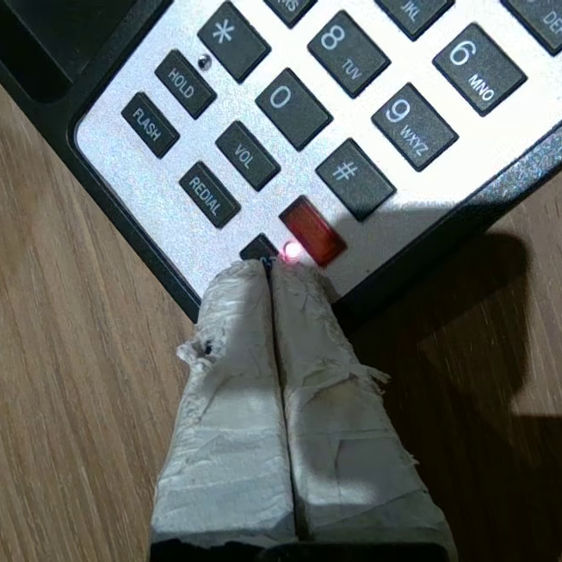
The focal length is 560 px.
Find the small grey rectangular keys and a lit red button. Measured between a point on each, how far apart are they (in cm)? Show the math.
Small grey rectangular keys: pixel (295, 108), depth ≈ 11.7 cm
Lit red button: pixel (311, 231), depth ≈ 12.1 cm
Difference in the image plane ≈ 2.6 cm
Depth difference = 12.1 - 11.7 = 0.4 cm
Total distance = √(difference in the image plane² + depth difference²) = √(2.6² + 0.4²) = 2.6 cm
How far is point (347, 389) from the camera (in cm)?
8.8
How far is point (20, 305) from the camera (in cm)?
18.4
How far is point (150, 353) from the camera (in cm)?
17.3
